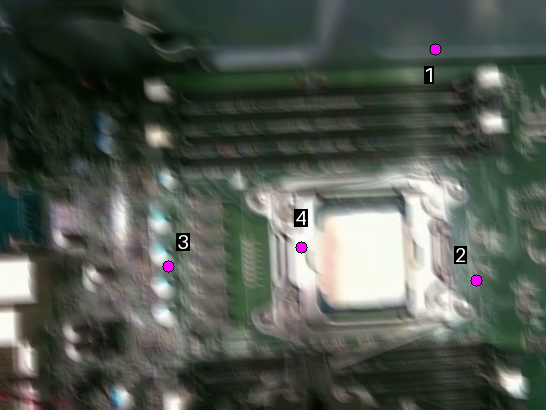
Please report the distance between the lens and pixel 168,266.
The camera is separated from pixel 168,266 by 18.9 cm.
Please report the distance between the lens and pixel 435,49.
Measured from the camera, pixel 435,49 is 18.3 cm away.
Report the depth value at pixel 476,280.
Pixel 476,280 has a depth from the camera of 18.9 cm.
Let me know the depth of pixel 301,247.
From the lens, pixel 301,247 is about 18.3 cm away.
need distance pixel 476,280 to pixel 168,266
A straight line from pixel 476,280 to pixel 168,266 would be 14.8 cm long.
